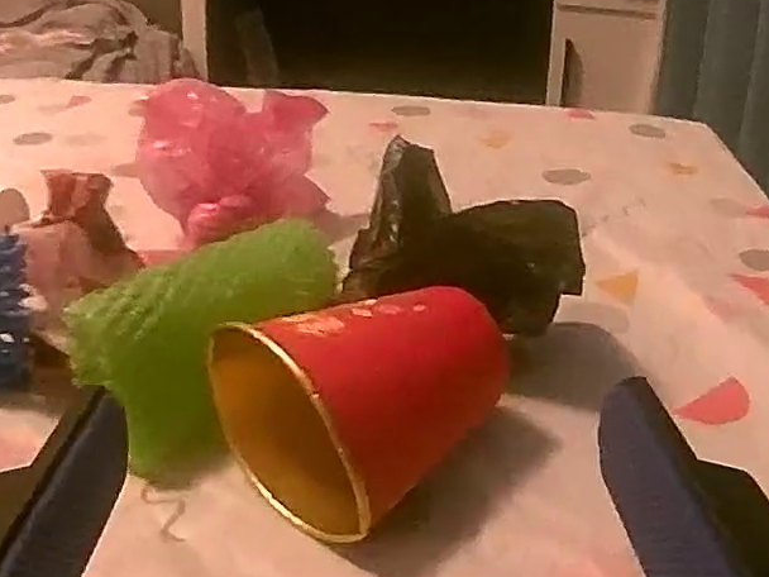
The pink plastic bag at [219, 165] is fixed. To meet it, should the paper cup at [338, 404] go farther from the camera or closer to the camera? Reply with one of those two words. Return JSON.
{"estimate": "farther"}
As the image shows it, is the pink plastic bag at [219, 165] left or right of the paper cup at [338, 404]? Return JSON.
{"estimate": "left"}
In the image, is the pink plastic bag at [219, 165] up or down from the paper cup at [338, 404]? Return JSON.
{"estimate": "up"}
